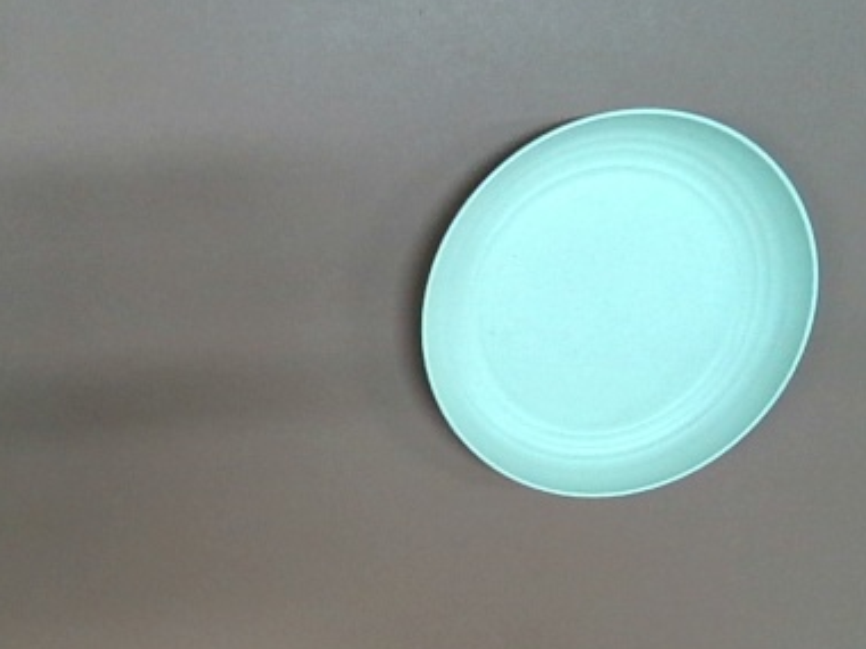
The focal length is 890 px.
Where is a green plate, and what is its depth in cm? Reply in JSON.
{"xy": [621, 304], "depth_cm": 51.1}
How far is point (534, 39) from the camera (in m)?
0.46
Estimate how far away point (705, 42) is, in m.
0.46
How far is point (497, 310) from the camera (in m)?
0.51
